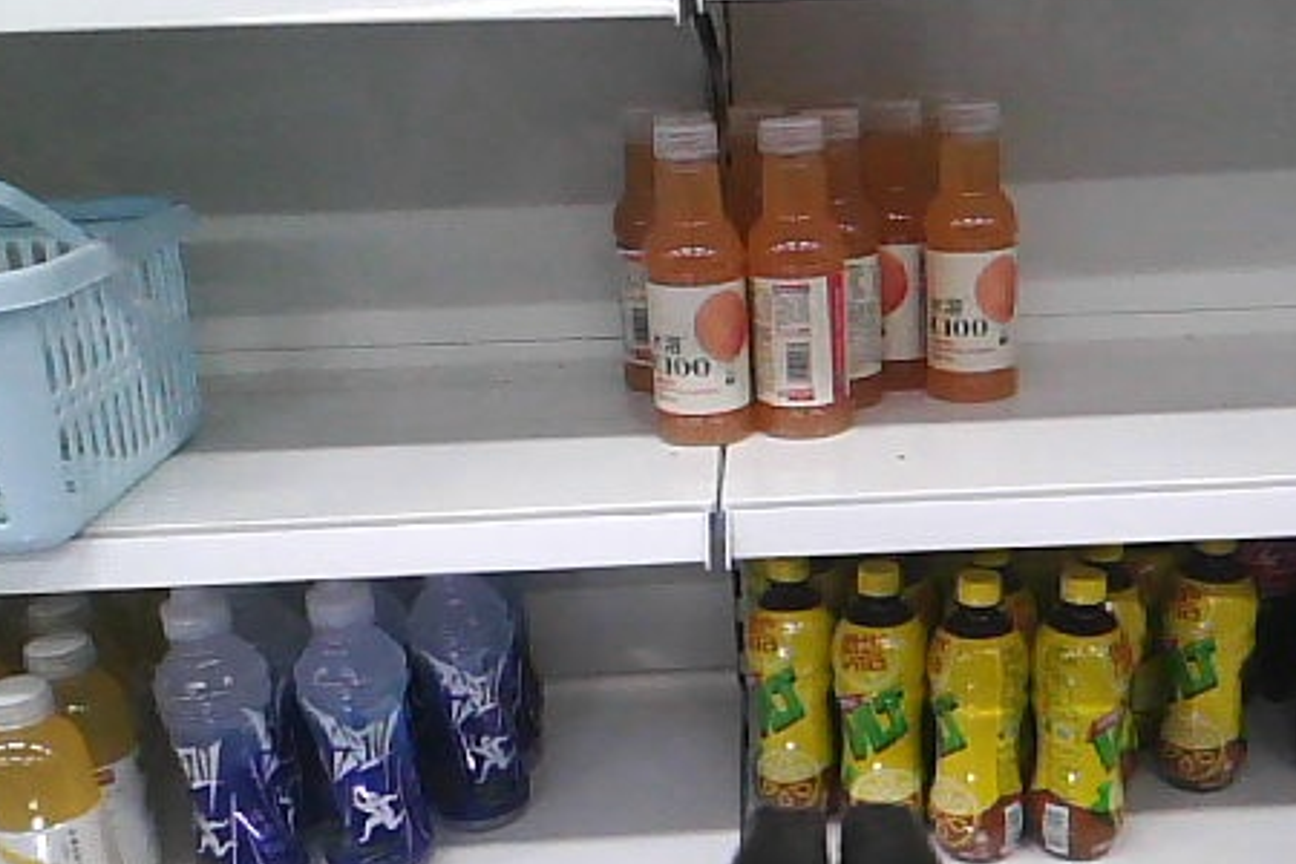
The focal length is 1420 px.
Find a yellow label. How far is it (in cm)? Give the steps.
Pixel: (876, 658)
Edges: (842, 712), (920, 712)
Apparent size = 920 − 842 = 78 px
Actual size ≈ 5.4 cm
Distance = focal length × actual size ÷ apparent size = 1420 × 5.4 ÷ 78 = 98.3 cm
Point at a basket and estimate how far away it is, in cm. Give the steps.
Pixel: (59, 396)
Edges: (56, 211), (56, 542)
Apparent size = 542 − 211 = 331 px
Actual size ≈ 17.8 cm
Distance = focal length × actual size ÷ apparent size = 1420 × 17.8 ÷ 331 = 76.4 cm
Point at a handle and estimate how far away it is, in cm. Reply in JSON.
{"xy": [7, 194], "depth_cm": 72.9}
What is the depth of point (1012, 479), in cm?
84.6
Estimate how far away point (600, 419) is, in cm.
98.7
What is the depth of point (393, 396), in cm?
105.2
